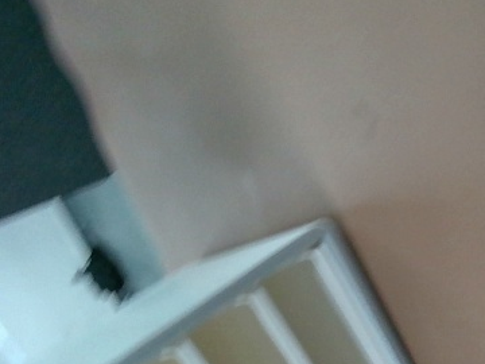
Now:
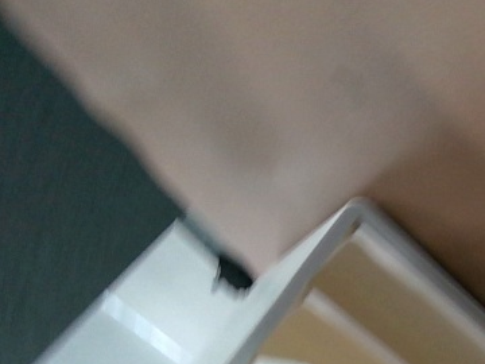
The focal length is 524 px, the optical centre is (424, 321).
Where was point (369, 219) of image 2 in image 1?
[330, 242]
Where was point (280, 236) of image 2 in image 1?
[215, 237]
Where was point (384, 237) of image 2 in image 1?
[338, 264]
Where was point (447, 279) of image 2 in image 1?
[382, 320]
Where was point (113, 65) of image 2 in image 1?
[109, 18]
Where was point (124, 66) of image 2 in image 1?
[122, 24]
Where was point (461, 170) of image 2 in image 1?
[438, 223]
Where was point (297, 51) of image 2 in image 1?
[326, 75]
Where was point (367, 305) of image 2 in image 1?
[299, 322]
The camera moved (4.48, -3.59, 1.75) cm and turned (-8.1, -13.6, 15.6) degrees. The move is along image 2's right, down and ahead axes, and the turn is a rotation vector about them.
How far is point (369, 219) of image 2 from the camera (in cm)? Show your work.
In image 1: (330, 242)
Lens distortion: small
Without the rotation = (330, 242) rotated by (8.1, 13.6, -15.6) degrees = (425, 179)
Disparity in x = 425 - 369 = 56 px
Pixels from centre = 425 - 424 = 1 px
Depth = (focal length * move right - pixels from centre * move ahead) / disparity = (524 * 4.48 - 1 * 1.75) / 56 = (2347.52 - 1.75) / 56 = 2345.77 / 56 = 41.9 cm
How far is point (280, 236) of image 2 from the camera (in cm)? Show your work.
In image 1: (215, 237)
Lens distortion: small
Without the rotation = (215, 237) rotated by (8.1, 13.6, -15.6) degrees = (321, 209)
Disparity in x = 321 - 280 = 41 px
Pixels from centre = 321 - 424 = -103 px
Depth = (focal length * move right - pixels from centre * move ahead) / disparity = (524 * 4.48 - (-103) * 1.75) / 41 = (2347.52 - (-180.25)) / 41 = 2527.77 / 41 = 61.7 cm
